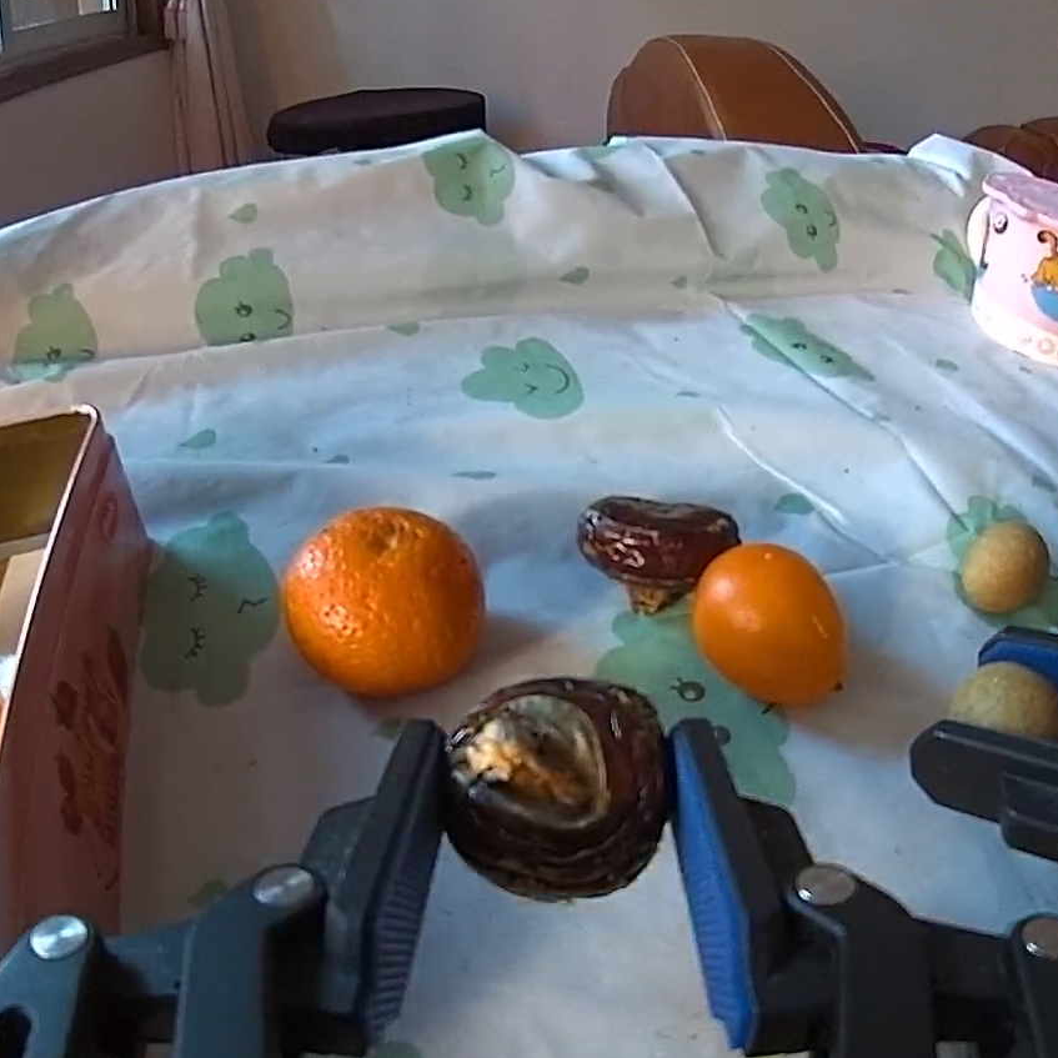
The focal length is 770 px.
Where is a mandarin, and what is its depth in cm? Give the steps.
Pixel: (385, 601)
Edge pixels: (287, 627), (481, 576)
Size in the image = √((481 - 287)² + (627 - 576)²) = 201 px
Real size ≈ 4.5 cm
Distance from the camera = focal length · real size / size in the image = 770 · 4.5 / 201 = 17.2 cm
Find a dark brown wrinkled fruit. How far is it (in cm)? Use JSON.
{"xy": [560, 807], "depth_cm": 10.2}
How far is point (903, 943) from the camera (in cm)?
6.6
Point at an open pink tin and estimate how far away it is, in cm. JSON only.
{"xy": [60, 645], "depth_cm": 13.2}
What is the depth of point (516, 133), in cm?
217.5
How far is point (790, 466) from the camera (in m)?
0.247
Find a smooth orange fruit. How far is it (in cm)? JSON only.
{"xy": [768, 620], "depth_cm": 16.3}
